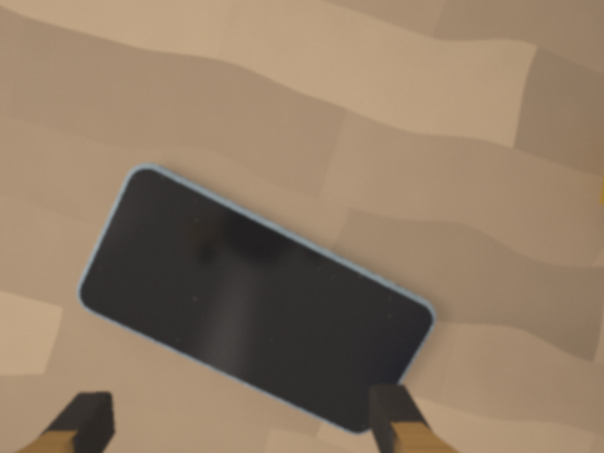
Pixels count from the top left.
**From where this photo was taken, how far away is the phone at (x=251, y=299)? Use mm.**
197 mm, roughly.

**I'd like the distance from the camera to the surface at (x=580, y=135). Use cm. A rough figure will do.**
The surface at (x=580, y=135) sits about 21 cm away.

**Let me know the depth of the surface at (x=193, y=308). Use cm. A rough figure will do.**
Roughly 20 cm from the viewpoint.

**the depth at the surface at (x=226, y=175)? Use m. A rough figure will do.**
Depth: 0.20 m.

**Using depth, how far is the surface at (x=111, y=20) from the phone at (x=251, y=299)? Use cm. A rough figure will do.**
I'd say 13 cm.

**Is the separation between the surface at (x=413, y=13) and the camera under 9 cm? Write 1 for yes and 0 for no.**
0

